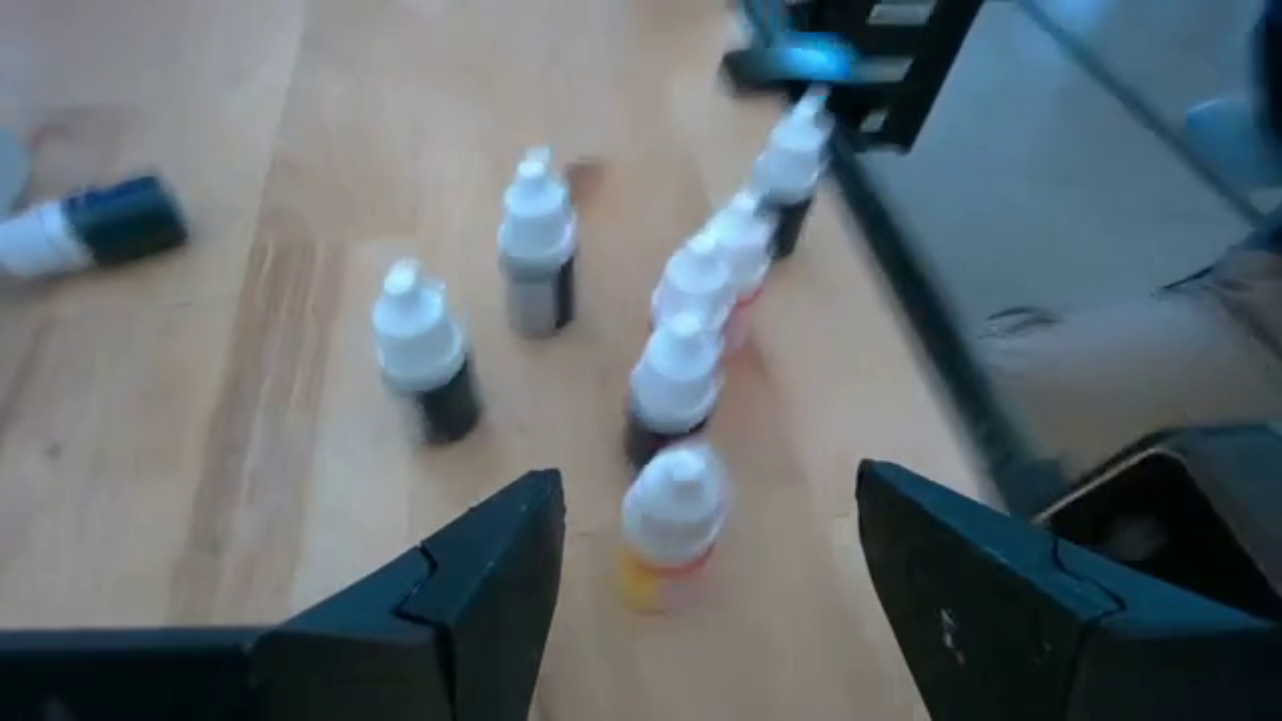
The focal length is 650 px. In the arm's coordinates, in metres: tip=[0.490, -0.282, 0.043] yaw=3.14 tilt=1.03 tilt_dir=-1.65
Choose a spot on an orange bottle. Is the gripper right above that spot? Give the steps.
Orange bottle: at (666, 525)
Spot straight below the gripper: (706, 480)
Error right in the picture ~ -0.006 m
Error up in the picture ~ -0.005 m
Picture right, in the arm's axes = (cos(yaw), sin(yaw)) = (cos(3.14), sin(3.14)) = (-1.000, 0.002)
Picture up, in the arm's axes = (-sin(yaw), cos(yaw)) = (-0.002, -1.000)
Move = error right * picture right + error up * picture up = -0.006 * (-1.000, 0.002) + (-0.005) * (-0.002, -1.000) = (0.006, 0.005) m
New position = tip + move = (0.490, -0.282) + (0.006, 0.005) = (0.496, -0.277) m
Length of the move = sqrt(0.006**2 + 0.005**2) = 0.008 m
Lined up (within 0.02 m)? 0.008 < 0.02, so yes
